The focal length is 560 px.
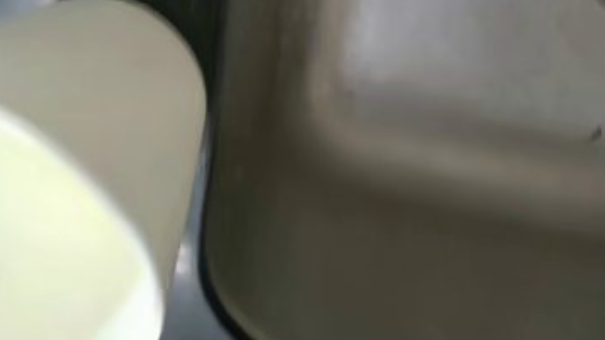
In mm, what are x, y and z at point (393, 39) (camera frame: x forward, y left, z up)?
(344, -54, 77)

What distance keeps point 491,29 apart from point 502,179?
9.6 cm

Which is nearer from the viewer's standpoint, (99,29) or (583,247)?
(99,29)

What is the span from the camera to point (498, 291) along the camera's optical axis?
34.0cm

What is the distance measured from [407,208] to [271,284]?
118 millimetres

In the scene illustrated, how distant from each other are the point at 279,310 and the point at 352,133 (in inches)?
5.38

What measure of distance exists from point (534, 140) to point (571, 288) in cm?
9.6

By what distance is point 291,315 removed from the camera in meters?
0.277

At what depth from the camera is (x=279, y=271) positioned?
29.8 cm

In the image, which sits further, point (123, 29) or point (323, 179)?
point (323, 179)

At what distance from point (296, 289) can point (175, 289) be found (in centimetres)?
9.3

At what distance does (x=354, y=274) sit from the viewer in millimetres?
317

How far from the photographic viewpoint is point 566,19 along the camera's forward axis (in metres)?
0.337

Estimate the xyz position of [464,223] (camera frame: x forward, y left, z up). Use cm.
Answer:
(36.9, -10.5, -3.5)

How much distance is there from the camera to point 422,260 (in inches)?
13.38

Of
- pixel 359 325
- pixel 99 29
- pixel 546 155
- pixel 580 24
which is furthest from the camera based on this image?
pixel 546 155

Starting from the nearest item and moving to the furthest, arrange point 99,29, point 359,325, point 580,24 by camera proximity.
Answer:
1. point 99,29
2. point 359,325
3. point 580,24

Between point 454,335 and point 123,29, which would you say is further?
point 454,335

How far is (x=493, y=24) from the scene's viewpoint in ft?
1.112

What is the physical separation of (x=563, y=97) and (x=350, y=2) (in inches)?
5.73

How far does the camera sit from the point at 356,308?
0.980 ft

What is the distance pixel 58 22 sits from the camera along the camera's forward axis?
12.4 cm

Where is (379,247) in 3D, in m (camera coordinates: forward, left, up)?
(0.337, -0.046, -0.047)
